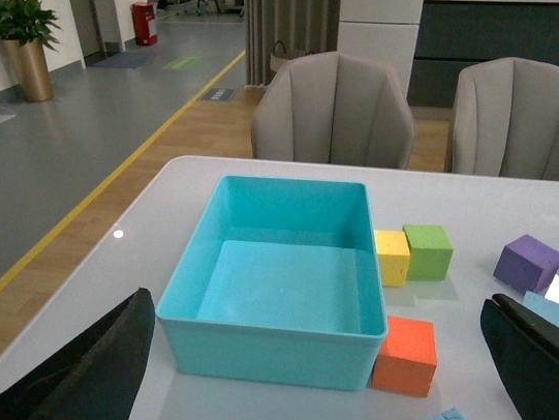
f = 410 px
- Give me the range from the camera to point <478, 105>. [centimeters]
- The depth is 105.1 centimeters.
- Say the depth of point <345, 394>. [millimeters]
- About 465 millimeters.
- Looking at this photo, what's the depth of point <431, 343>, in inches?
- Maybe 17.6 inches.
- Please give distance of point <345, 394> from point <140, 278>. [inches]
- Around 14.0 inches.
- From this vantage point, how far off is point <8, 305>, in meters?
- Somewhere near 1.590 meters.
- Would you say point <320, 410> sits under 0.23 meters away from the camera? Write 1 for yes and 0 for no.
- 0
